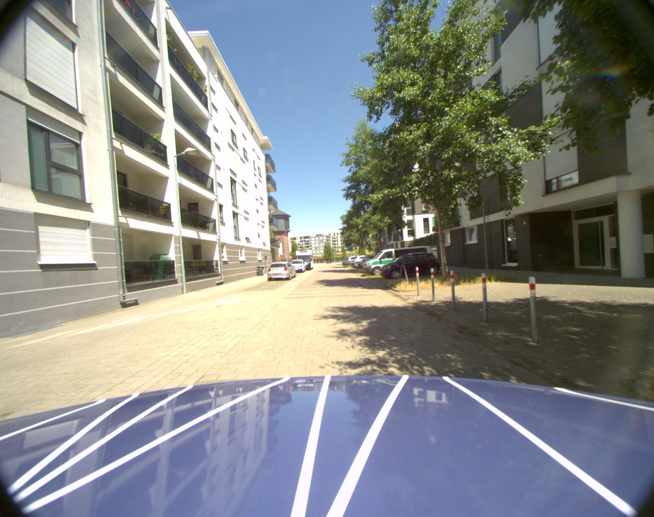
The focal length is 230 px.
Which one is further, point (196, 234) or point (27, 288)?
point (196, 234)

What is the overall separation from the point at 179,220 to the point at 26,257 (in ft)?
21.1

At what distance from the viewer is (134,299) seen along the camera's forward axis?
8.90m

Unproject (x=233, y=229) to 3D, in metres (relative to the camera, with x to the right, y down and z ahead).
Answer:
(-7.76, -2.60, 18.72)

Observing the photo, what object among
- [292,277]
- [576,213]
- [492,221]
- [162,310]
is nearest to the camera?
[162,310]

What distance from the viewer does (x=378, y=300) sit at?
8600mm

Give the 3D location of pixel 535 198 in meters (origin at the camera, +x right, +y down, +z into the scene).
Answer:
(9.72, -2.91, 10.75)

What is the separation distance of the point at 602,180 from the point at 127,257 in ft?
63.2

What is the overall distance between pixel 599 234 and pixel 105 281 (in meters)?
20.4

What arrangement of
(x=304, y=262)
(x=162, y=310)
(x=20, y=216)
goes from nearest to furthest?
(x=20, y=216), (x=162, y=310), (x=304, y=262)

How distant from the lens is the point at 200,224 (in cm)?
1589

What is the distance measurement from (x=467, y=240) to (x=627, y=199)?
9.24m

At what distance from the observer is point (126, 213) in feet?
28.6

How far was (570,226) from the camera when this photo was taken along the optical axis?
11.8m

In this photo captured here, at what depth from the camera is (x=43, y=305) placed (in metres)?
6.08

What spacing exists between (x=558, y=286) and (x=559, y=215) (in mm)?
6135

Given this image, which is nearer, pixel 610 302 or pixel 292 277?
pixel 610 302

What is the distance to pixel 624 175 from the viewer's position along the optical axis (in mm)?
7828

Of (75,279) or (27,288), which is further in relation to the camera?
(75,279)

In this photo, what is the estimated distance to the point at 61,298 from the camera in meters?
6.49

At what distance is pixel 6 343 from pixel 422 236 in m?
32.4

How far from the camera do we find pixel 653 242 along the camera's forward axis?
8.46m

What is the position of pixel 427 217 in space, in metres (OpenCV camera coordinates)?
(13.10, -5.73, 30.37)
